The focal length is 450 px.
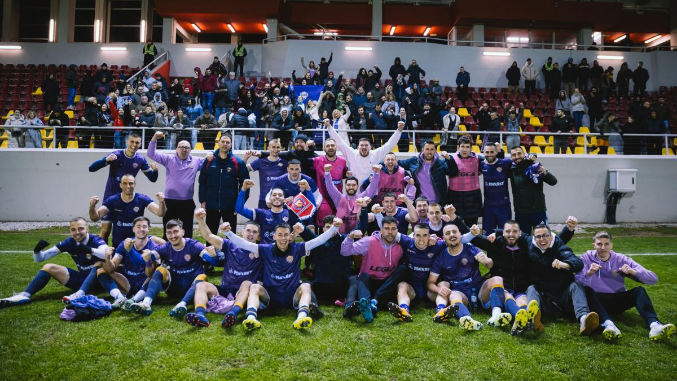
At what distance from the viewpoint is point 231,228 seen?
7.83m

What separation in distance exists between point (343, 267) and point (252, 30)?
65.6ft

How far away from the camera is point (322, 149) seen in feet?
42.7

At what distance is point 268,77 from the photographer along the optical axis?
19938 mm

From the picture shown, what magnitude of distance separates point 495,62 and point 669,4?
11.2 metres

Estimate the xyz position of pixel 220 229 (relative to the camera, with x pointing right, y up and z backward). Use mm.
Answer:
(-1475, -486, -5613)

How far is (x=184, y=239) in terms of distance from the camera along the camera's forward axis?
6.28 metres

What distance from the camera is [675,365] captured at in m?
4.44

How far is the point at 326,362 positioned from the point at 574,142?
1283 cm

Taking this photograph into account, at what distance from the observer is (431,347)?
4.80 metres

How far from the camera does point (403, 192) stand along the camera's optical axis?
804 cm

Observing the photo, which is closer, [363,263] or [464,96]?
[363,263]

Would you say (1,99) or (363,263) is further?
(1,99)

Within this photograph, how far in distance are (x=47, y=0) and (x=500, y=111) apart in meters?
23.4

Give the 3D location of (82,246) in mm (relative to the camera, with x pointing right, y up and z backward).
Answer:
(-3583, -788, -6285)

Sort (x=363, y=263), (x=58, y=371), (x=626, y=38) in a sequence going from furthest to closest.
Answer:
1. (x=626, y=38)
2. (x=363, y=263)
3. (x=58, y=371)

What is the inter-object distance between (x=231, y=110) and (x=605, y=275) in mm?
11929

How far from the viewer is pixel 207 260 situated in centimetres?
611

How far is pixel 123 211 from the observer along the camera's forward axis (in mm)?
7113

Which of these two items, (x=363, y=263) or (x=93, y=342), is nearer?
(x=93, y=342)

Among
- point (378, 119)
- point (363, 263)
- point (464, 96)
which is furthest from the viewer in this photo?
point (464, 96)

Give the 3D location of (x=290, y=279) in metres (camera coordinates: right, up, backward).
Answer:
(-0.63, -1.17, -5.92)

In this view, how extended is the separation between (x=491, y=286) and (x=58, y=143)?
535 inches
